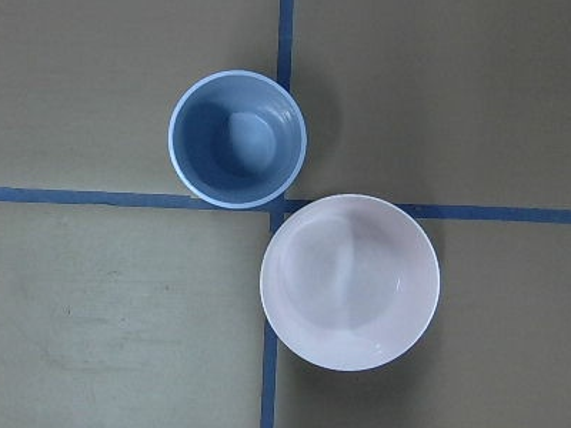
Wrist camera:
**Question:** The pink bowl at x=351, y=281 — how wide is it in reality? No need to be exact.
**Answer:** 12 centimeters

